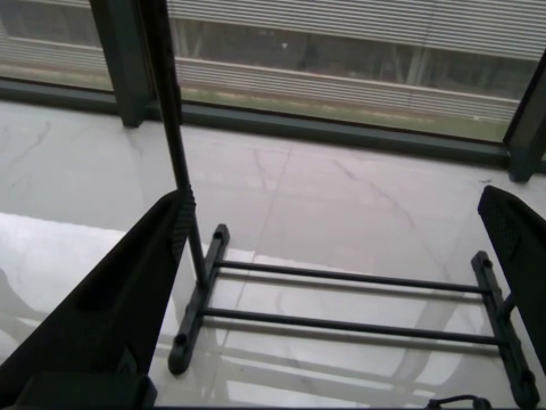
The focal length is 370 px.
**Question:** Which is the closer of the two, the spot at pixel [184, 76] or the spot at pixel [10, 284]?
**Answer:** the spot at pixel [10, 284]

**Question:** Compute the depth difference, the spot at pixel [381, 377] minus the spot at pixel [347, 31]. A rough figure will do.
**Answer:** -48 centimetres

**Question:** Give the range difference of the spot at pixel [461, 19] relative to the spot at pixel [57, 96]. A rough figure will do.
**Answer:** -36 centimetres

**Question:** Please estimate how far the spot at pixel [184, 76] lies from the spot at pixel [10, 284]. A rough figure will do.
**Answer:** 91 centimetres

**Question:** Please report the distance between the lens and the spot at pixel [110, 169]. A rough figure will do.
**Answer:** 123 centimetres

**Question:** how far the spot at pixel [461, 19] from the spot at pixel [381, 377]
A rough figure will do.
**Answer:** 109 centimetres

